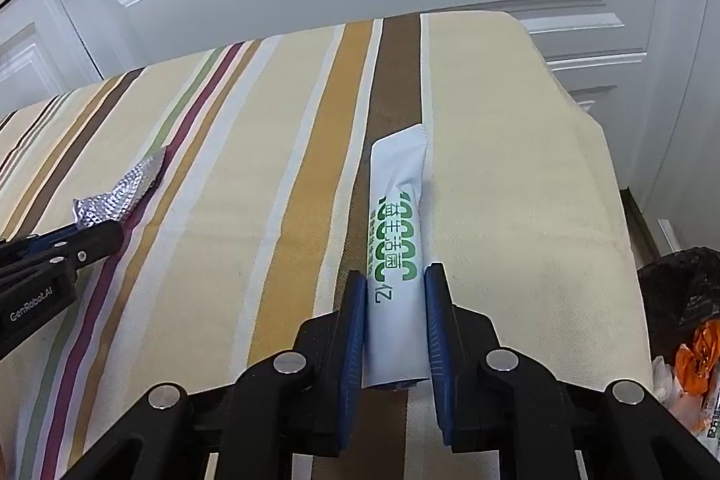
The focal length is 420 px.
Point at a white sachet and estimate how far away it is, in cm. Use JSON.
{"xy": [397, 352], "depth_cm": 10.1}
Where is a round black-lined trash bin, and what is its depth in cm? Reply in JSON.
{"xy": [693, 286], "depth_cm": 35.8}
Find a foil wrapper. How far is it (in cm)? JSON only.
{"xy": [116, 203], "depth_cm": 20.0}
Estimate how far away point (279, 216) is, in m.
0.186
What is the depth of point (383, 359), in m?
0.101
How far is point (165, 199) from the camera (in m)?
0.211
